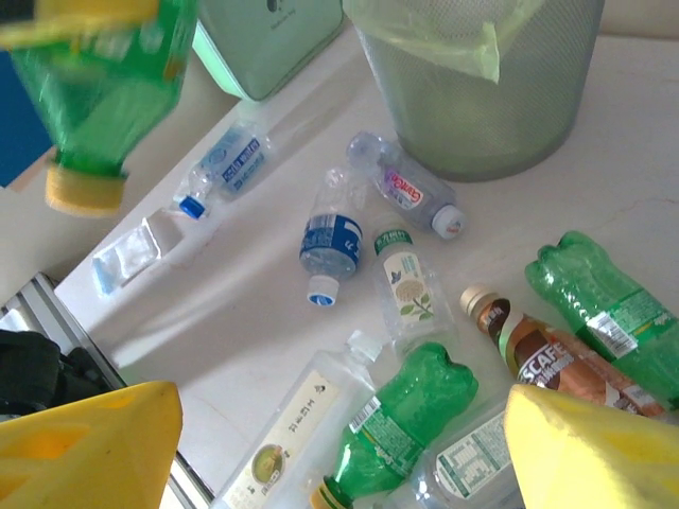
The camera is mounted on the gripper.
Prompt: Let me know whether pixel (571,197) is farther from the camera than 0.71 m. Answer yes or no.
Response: No.

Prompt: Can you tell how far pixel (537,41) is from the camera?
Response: 33.0 cm.

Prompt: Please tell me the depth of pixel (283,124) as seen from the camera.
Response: 66.6 cm.

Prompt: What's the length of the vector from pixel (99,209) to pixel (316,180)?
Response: 40.2 cm.

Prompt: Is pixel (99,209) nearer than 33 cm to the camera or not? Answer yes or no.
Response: Yes.

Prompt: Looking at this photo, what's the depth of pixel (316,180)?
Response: 57.0 cm.

